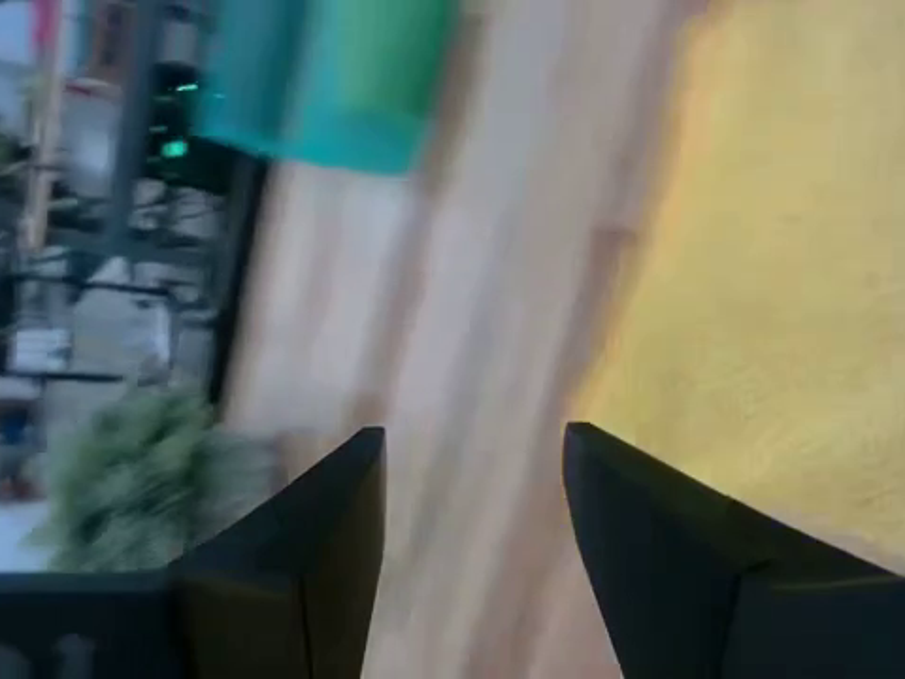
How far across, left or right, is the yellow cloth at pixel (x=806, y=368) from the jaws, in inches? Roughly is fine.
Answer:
right: 4
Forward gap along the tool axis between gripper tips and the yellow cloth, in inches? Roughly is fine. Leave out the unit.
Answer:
3
